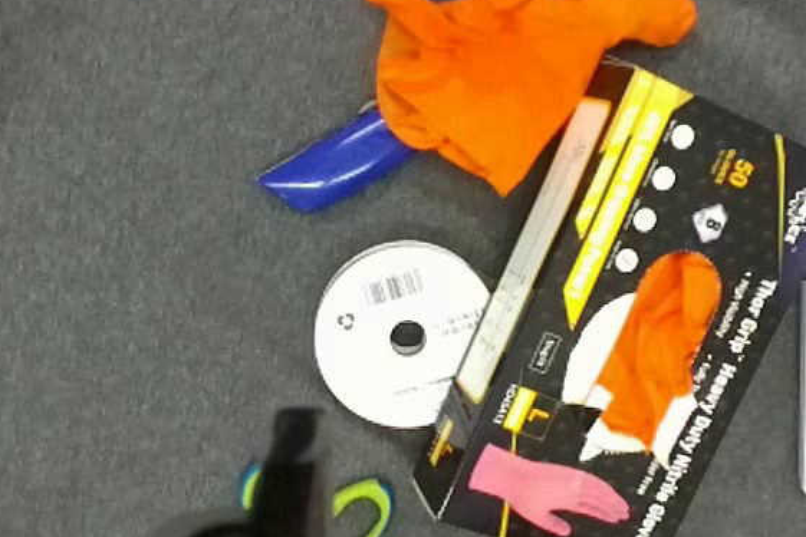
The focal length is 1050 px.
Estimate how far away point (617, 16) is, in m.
0.528
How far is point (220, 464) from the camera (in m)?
0.600
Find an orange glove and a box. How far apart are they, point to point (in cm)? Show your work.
Orange glove: pixel (647, 375), depth ≈ 53.0 cm
Box: pixel (673, 181), depth ≈ 50.6 cm
Gap across the image ≈ 9.4 cm
Depth gap = 53.0 - 50.6 = 2.4 cm
Total distance = √(gap across the image² + depth gap²) = √(9.4² + 2.4²) = 9.7 cm
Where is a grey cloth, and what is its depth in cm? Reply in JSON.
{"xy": [33, 9], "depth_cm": 54.0}
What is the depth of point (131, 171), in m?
0.560
